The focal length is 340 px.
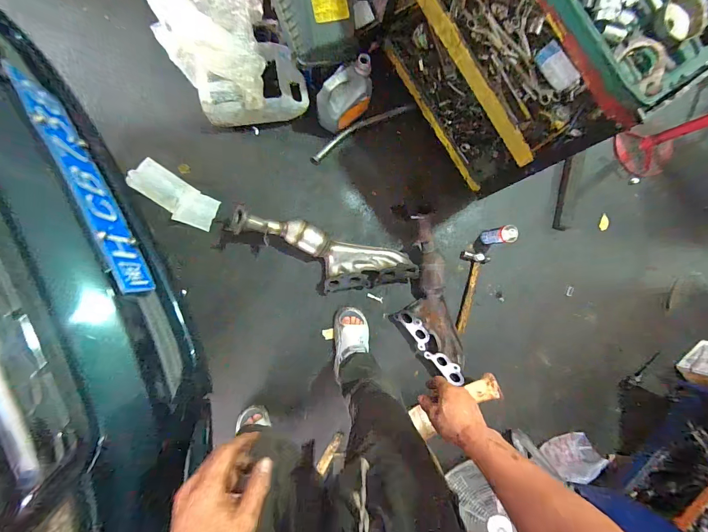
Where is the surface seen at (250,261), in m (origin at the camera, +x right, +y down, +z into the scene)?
(-0.411, -0.019, 1.358)

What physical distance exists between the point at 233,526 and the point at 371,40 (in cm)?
141.3

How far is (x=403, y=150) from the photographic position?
1325 millimetres

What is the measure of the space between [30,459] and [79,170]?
0.469m

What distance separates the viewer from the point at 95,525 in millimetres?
503

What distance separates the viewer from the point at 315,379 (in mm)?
1342

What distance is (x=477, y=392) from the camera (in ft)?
4.249

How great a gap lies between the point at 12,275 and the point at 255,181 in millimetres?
914

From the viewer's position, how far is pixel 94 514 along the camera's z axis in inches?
19.88

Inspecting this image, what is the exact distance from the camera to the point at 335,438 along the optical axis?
129.9 cm

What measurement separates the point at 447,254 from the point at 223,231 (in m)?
0.866

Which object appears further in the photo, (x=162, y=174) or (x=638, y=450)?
(x=638, y=450)

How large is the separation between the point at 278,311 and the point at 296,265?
0.204 m

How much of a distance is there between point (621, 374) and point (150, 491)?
5.645 ft

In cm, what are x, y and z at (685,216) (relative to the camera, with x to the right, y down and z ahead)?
(138.0, -20.7, 142.0)

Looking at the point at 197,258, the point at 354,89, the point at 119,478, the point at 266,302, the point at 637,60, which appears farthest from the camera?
the point at 266,302

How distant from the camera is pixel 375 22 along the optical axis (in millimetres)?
1202

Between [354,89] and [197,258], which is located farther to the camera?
[197,258]

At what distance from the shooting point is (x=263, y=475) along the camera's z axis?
38.7cm

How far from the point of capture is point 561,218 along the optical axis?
147.9cm

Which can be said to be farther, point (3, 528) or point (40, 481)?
point (40, 481)

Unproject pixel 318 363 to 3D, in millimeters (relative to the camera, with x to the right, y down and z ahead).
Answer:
(-142, 386, 1353)

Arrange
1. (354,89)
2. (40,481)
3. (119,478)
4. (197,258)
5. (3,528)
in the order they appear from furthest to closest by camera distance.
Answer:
(197,258), (354,89), (119,478), (40,481), (3,528)
